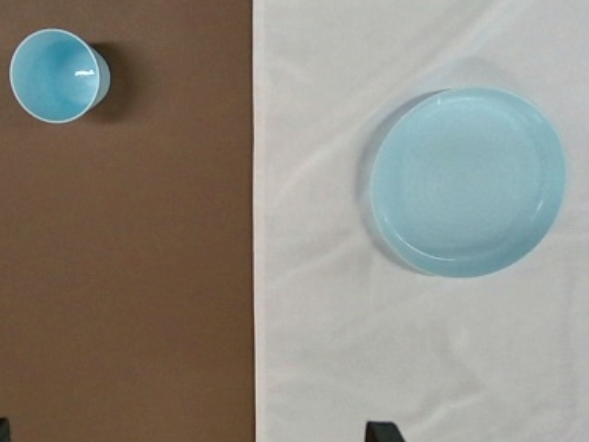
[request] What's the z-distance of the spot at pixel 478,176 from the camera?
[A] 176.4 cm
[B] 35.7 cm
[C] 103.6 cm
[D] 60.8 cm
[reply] [D] 60.8 cm
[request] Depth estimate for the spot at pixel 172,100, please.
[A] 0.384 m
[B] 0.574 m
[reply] [B] 0.574 m
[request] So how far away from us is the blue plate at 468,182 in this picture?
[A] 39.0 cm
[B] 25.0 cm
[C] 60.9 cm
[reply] [C] 60.9 cm
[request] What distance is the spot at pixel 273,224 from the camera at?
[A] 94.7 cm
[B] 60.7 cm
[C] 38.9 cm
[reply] [B] 60.7 cm
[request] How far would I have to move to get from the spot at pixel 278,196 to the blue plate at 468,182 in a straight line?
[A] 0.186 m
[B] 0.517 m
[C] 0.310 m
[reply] [A] 0.186 m
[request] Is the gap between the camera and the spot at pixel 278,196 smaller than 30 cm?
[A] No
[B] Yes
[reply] [A] No
